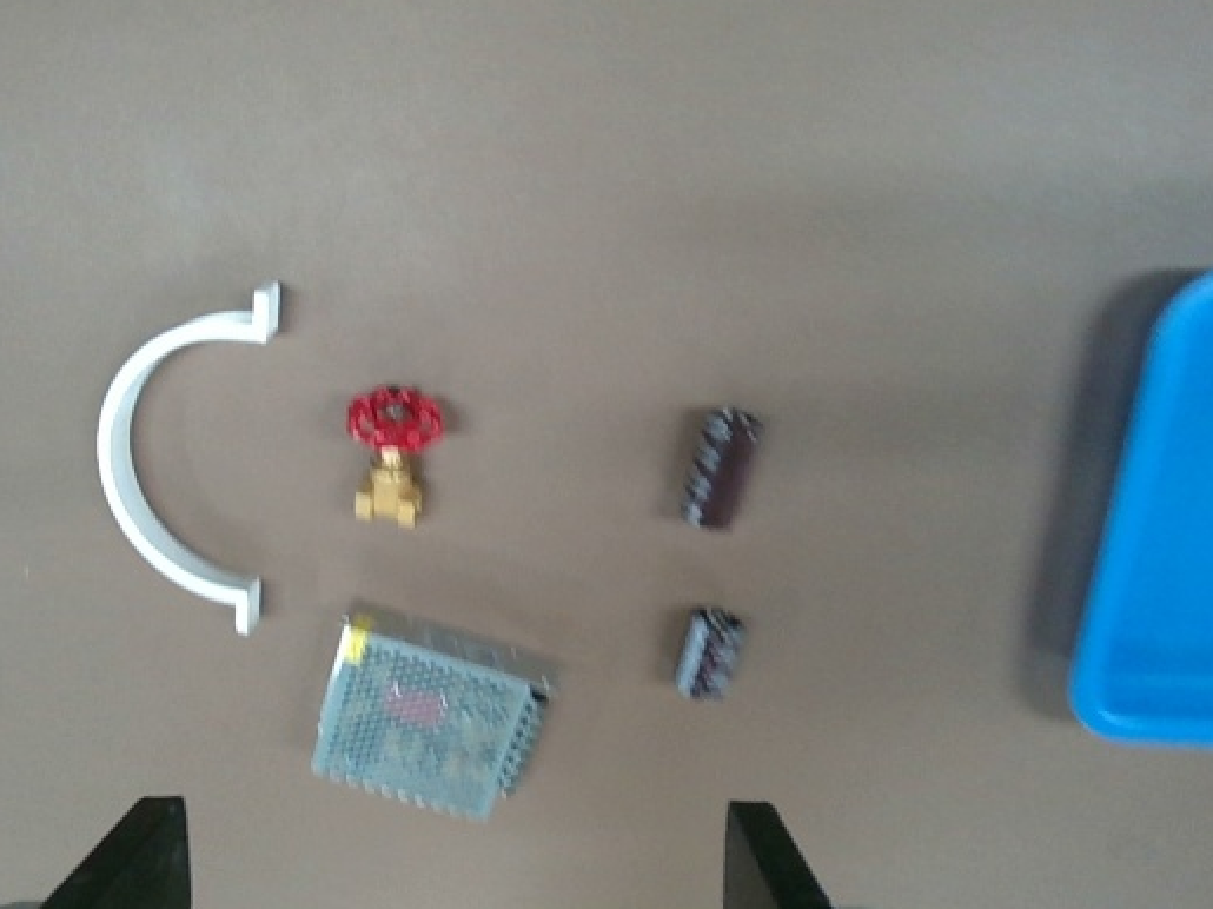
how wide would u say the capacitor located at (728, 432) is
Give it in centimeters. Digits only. 3.0
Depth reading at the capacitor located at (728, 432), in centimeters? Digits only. 48.5
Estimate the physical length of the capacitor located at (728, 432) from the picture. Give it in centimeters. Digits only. 6.5
